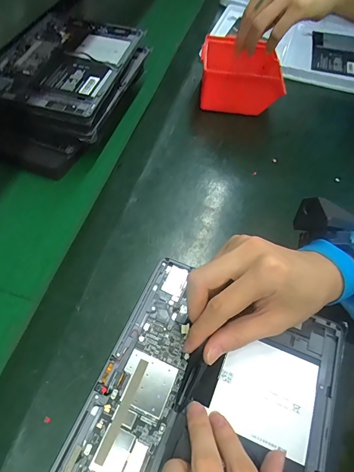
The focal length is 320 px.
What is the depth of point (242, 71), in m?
0.487
